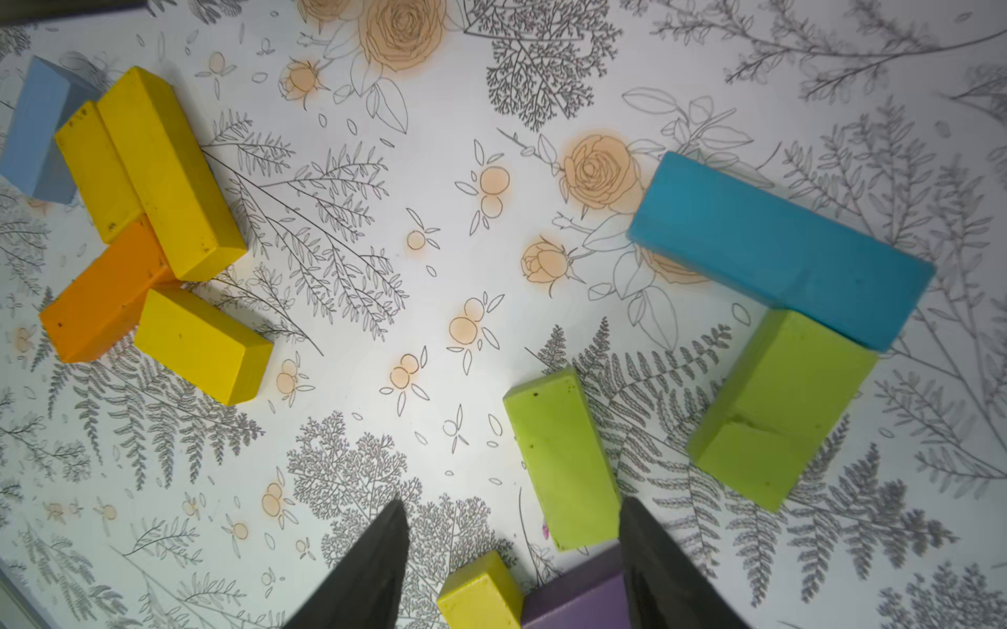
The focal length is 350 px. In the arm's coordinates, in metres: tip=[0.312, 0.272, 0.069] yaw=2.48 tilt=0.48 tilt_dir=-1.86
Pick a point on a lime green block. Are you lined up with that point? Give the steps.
Lime green block: at (547, 404)
Going straight down, the gripper lands at: (530, 455)
Error right in the image ≈ 0.007 m
Error up in the image ≈ 0.019 m
Image right, in the arm's axes = (cos(yaw), sin(yaw)) = (cos(2.48), sin(2.48)) = (-0.789, 0.614)
Image up, in the arm's axes = (-sin(yaw), cos(yaw)) = (-0.614, -0.789)
Move = error right * image right + error up * image up = 0.007 * (-0.789, 0.614) + 0.019 * (-0.614, -0.789) = (-0.017, -0.011) m
Goal = tip + move = (0.312, 0.272) + (-0.017, -0.011) = (0.295, 0.261) m
Distance to move = sqrt((-0.017)^2 + (-0.011)^2) = 0.02025 m
Lined up (within 0.02 m)? 0.02025 >= 0.02, so no
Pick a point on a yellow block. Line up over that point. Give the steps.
Yellow block: at (183, 202)
Going straight down, the gripper lands at: (530, 455)
Error right in the image ≈ -0.159 m
Error up in the image ≈ 0.098 m
Image right, in the arm's axes = (cos(yaw), sin(yaw)) = (cos(2.48), sin(2.48)) = (-0.789, 0.614)
Image up, in the arm's axes = (-sin(yaw), cos(yaw)) = (-0.614, -0.789)
Move = error right * image right + error up * image up = -0.159 * (-0.789, 0.614) + 0.098 * (-0.614, -0.789) = (0.065, -0.175) m
Goal = tip + move = (0.312, 0.272) + (0.065, -0.175) = (0.377, 0.097) m
Distance to move = sqrt(0.065^2 + (-0.175)^2) = 0.187 m
Lined up to begin with (within 0.02 m)? 0.187 >= 0.02, so no
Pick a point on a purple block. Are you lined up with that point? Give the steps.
Purple block: at (582, 601)
Going straight down, the gripper lands at: (530, 455)
Error right in the image ≈ 0.020 m
Error up in the image ≈ -0.054 m
Image right, in the arm's axes = (cos(yaw), sin(yaw)) = (cos(2.48), sin(2.48)) = (-0.789, 0.614)
Image up, in the arm's axes = (-sin(yaw), cos(yaw)) = (-0.614, -0.789)
Move = error right * image right + error up * image up = 0.020 * (-0.789, 0.614) + (-0.054) * (-0.614, -0.789) = (0.017, 0.055) m
Goal = tip + move = (0.312, 0.272) + (0.017, 0.055) = (0.329, 0.327) m
Distance to move = sqrt(0.017^2 + 0.055^2) = 0.058 m
Lined up (within 0.02 m)? 0.058 >= 0.02, so no
